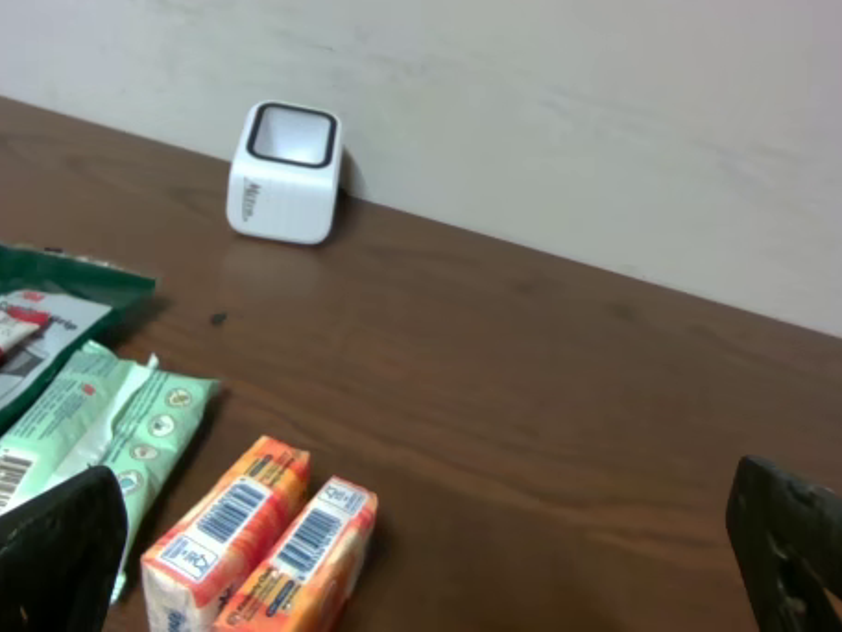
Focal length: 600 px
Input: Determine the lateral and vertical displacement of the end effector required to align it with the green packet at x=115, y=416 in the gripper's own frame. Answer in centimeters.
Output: 14 to the left, 10 down
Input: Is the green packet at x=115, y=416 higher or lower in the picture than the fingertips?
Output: higher
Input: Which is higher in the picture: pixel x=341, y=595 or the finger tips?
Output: the finger tips
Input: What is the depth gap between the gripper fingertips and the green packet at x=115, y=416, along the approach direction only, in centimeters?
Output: 16
